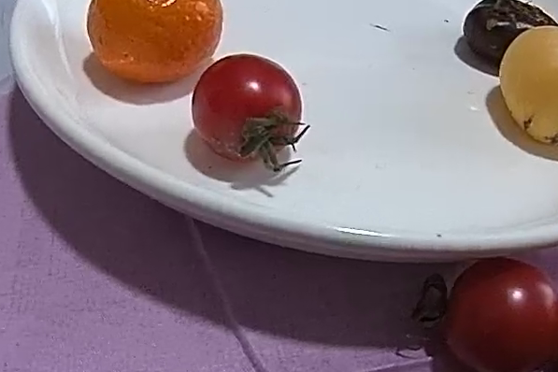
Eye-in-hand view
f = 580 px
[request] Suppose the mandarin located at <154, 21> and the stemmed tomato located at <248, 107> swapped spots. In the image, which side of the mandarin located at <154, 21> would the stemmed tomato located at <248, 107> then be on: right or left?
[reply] Left.
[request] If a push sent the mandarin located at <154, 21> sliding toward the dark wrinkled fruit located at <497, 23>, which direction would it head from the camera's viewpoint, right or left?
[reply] Right.
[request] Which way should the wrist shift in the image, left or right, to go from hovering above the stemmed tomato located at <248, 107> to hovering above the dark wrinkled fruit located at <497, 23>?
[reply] Right.
